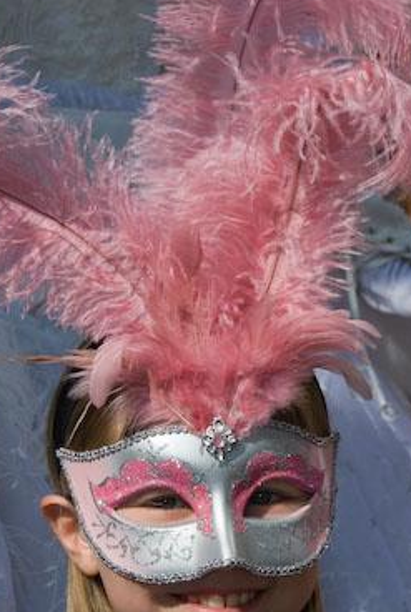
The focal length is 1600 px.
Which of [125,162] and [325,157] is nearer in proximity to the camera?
[325,157]

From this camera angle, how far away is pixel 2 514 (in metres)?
1.69

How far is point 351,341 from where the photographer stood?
4.43 ft

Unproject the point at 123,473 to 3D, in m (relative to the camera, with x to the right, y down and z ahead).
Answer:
(-0.07, 0.14, 1.31)

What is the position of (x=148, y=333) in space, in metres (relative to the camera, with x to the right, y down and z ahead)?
(-0.05, 0.02, 1.32)

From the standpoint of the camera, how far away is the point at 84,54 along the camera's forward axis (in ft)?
6.68

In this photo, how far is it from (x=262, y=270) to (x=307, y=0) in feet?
0.88

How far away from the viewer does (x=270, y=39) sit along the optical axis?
148 cm

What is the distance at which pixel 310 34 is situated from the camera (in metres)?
1.51

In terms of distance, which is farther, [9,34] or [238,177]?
[9,34]

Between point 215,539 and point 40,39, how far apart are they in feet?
3.01

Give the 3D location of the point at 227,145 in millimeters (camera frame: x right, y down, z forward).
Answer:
(19, -144, 1445)

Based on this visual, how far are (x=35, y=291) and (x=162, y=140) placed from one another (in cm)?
20

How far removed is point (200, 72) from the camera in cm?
150

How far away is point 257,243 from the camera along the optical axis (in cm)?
136

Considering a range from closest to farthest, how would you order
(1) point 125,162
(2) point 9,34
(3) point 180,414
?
(3) point 180,414 → (1) point 125,162 → (2) point 9,34

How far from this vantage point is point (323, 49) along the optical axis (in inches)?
60.3

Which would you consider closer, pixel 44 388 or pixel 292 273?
pixel 292 273

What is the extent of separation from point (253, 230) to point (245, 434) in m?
0.18

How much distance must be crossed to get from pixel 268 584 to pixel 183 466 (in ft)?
0.42

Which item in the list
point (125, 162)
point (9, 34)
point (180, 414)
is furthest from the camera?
point (9, 34)

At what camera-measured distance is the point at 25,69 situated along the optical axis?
79.5 inches

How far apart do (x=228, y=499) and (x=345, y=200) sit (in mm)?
288
